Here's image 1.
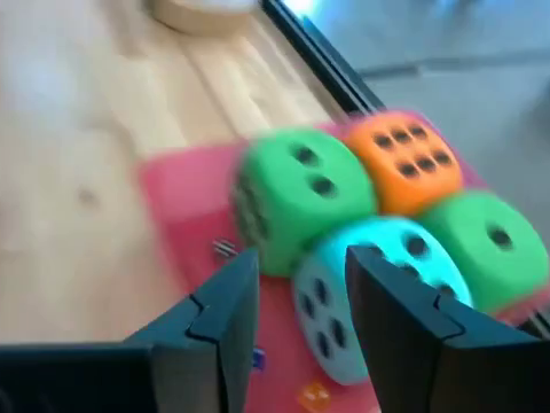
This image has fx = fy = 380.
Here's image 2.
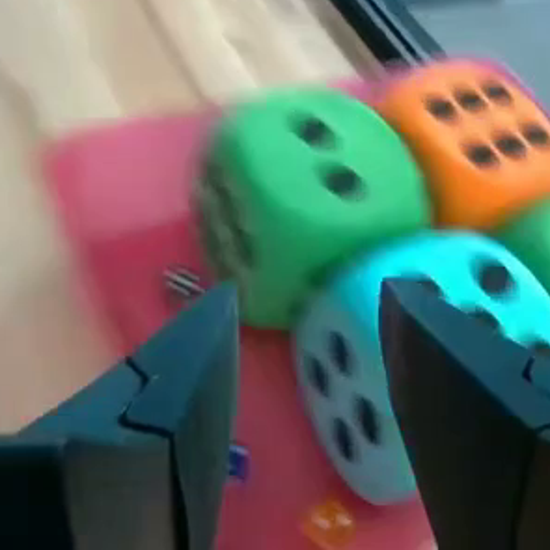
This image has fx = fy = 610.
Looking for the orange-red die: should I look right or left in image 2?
Right.

